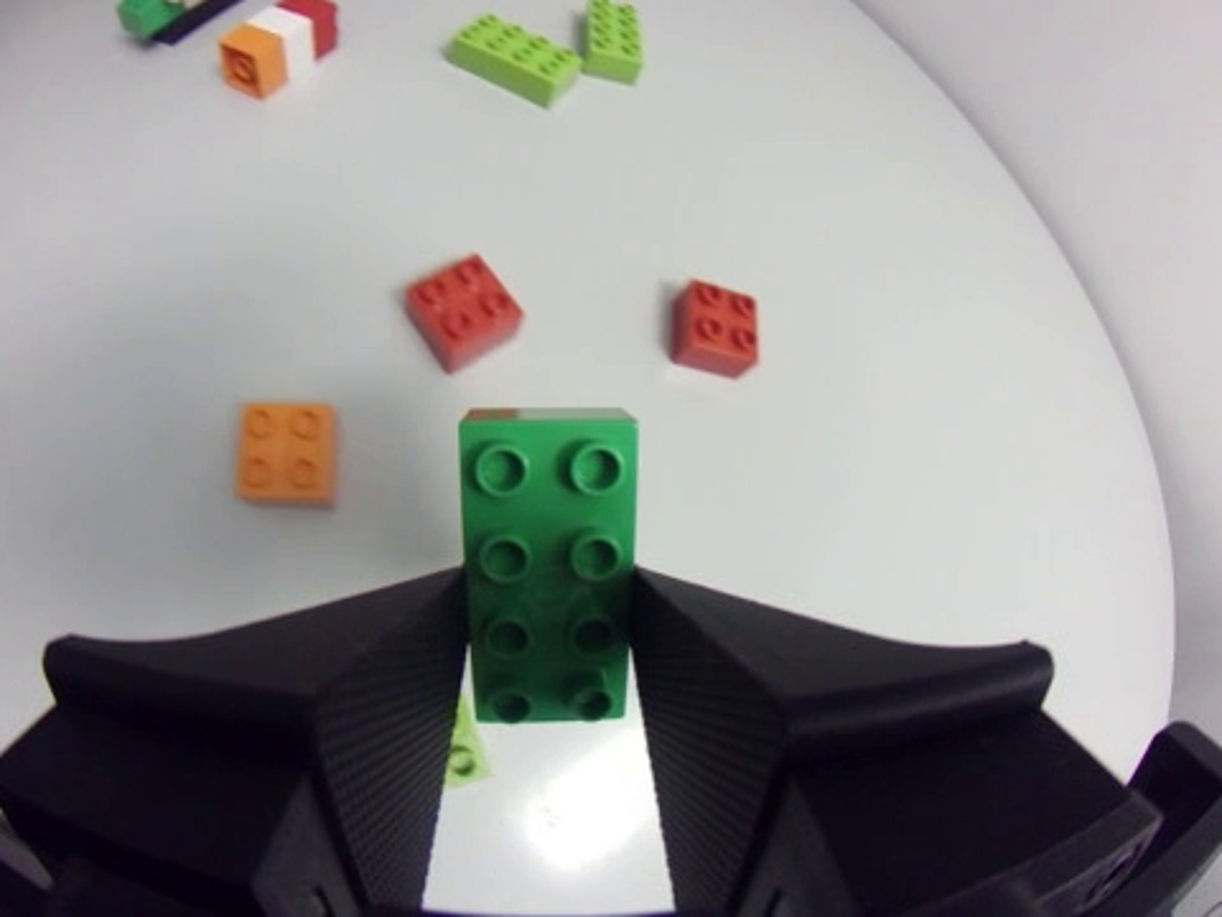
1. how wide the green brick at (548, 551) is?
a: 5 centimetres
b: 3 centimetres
b
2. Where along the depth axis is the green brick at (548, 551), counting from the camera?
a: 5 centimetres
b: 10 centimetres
b
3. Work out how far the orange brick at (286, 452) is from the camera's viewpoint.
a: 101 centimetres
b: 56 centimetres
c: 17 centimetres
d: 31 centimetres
c
